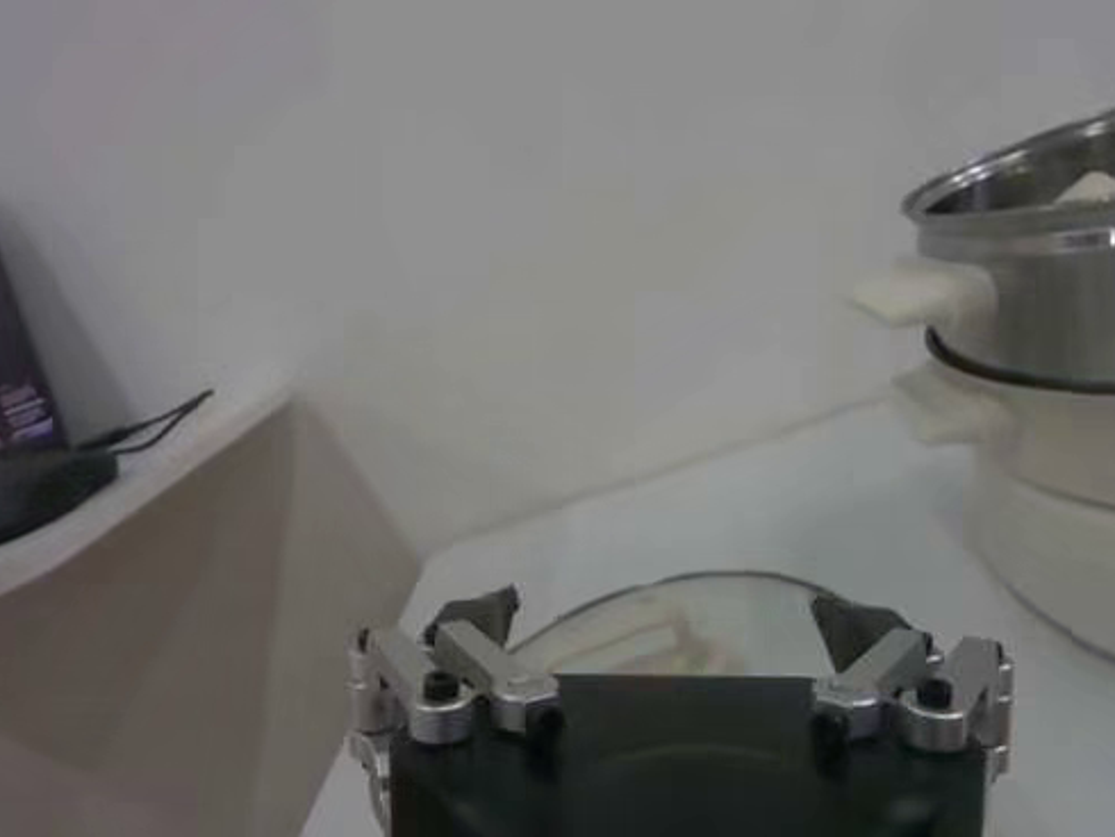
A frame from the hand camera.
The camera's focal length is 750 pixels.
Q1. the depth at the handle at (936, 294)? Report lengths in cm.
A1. 31.8 centimeters

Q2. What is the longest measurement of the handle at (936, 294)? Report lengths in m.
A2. 0.064 meters

